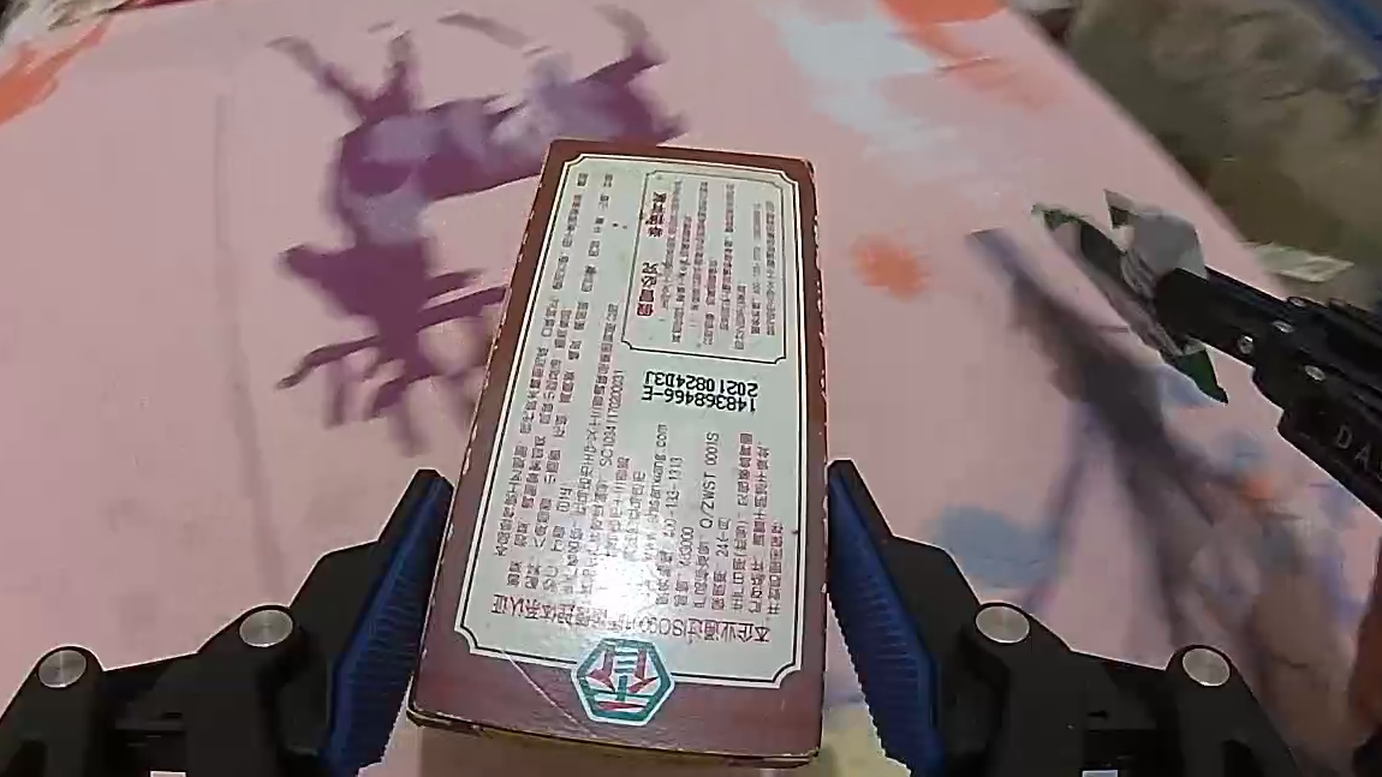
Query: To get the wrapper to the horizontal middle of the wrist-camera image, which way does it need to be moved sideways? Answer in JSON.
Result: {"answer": "left"}
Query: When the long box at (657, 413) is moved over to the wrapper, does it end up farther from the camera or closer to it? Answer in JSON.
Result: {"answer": "farther"}
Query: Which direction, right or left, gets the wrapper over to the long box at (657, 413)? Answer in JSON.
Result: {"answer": "left"}
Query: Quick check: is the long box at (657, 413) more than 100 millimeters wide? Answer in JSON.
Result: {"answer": false}
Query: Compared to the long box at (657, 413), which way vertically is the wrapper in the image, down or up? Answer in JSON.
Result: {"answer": "up"}
